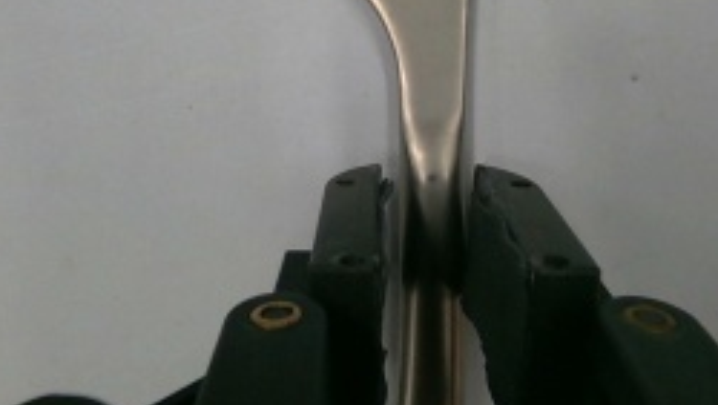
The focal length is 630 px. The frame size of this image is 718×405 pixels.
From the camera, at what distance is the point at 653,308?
69mm

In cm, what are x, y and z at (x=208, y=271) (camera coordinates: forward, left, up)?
(11.7, 2.8, -1.3)

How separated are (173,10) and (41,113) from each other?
0.031m

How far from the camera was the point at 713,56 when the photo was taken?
0.361 ft

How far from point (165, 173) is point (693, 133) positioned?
0.096 metres

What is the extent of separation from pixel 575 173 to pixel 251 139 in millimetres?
59

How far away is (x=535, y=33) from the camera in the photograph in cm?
11.0

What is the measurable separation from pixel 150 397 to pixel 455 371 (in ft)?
0.197

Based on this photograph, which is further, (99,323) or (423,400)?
(99,323)

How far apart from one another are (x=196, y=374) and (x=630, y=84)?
96mm

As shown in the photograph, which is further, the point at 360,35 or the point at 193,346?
the point at 193,346

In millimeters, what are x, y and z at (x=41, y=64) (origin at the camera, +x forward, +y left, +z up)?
(112, 58, 25)

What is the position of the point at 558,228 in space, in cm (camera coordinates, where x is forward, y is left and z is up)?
(7.8, -2.5, -0.3)

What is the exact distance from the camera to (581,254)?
0.241 ft

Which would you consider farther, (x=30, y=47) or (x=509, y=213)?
(x=30, y=47)

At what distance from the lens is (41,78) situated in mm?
113

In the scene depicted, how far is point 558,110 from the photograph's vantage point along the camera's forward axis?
112mm

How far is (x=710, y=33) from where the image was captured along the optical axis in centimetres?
11.0

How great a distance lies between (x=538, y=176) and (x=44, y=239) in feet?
0.302

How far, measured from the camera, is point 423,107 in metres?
0.091

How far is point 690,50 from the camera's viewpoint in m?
0.110
